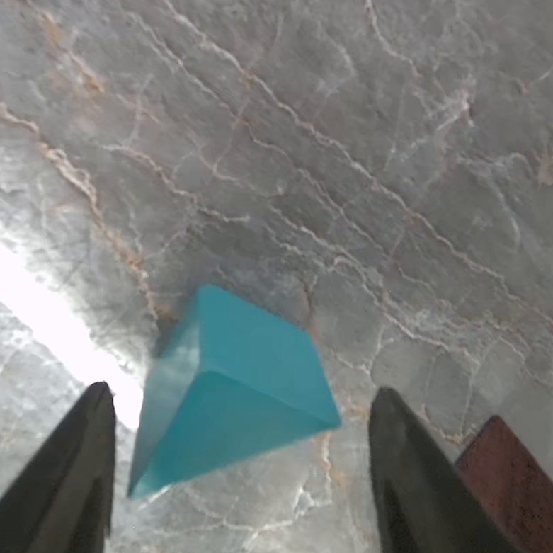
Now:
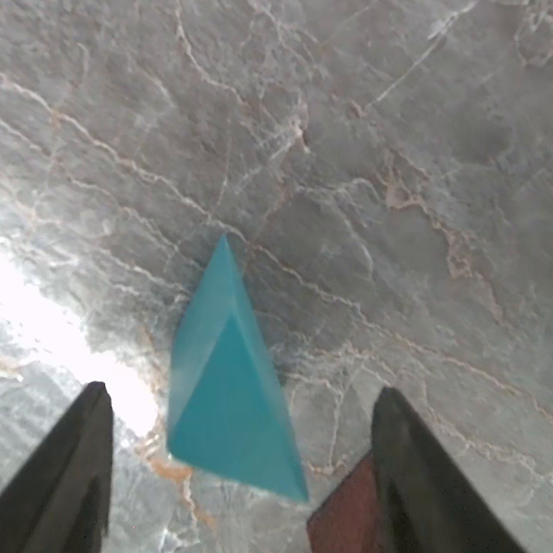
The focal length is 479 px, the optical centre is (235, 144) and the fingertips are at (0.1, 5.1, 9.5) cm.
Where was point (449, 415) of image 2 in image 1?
out of view
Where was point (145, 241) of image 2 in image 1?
[313, 203]
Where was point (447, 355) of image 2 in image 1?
out of view
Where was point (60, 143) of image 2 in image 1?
[247, 103]
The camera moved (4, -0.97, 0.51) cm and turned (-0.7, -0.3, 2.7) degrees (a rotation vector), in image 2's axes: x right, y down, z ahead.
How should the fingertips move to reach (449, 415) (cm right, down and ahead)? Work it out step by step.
Same point in image 1: out of view, so can't triangulate
Estimated depth ≈ 12.5 cm
Right of the camera ≈ 5.6 cm
Down from the camera ≈ 6.6 cm
Offset = (right, down, depth) - fingertips = (5.6, 6.6, 12.5) - (0.1, 5.1, 9.5) = (5.5, 1.5, 3.0) cm
Between the fingers? no
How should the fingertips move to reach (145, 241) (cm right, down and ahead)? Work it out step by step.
Same point in image 1: (313, 203)
Lens distortion: small
Corrected for the turn = (313, 203) rotated by (0.7, 0.3, -2.7) degrees = (318, 193)
Parallax in x = 318 - 145 = 173 px
Pixels from centre = 318 - 235 = 83 px
Depth = (focal length · move right - pixels from centre · move ahead) / parallax = (479 · 4 - 83 · 0.51) / 173 = (1916 - 42.33) / 173 = 1873.67 / 173 = 10.8 cm
Right of the camera = (x - centre x) · depth / focal length = (145 - 235) · 10.8 / 479 = -2.0 cm
Down from the camera = (y - centre y) · depth / focal length = (241 - 144) · 10.8 / 479 = 2.2 cm
Offset = (right, down, depth) - fingertips = (-2.0, 2.2, 10.8) - (0.1, 5.1, 9.5) = (-2.1, -2.9, 1.3) cm
Between the fingers? no
